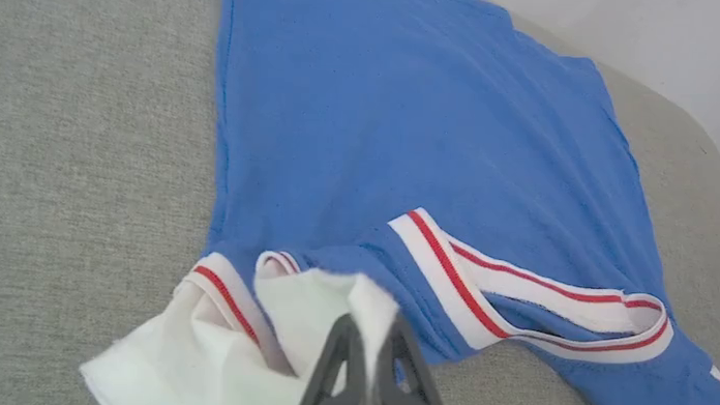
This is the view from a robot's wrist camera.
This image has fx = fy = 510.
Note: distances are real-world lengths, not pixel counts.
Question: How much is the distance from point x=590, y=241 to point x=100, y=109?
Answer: Estimated: 29.8 cm.

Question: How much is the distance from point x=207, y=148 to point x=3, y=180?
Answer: Estimated: 7.9 cm.

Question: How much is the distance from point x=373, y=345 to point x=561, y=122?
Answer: Estimated: 35.8 cm.

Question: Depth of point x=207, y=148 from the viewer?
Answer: Around 24.2 cm.

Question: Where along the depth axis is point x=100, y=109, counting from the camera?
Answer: It's about 22.8 cm away.

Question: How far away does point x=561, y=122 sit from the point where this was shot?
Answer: The camera is 40.1 cm from point x=561, y=122.

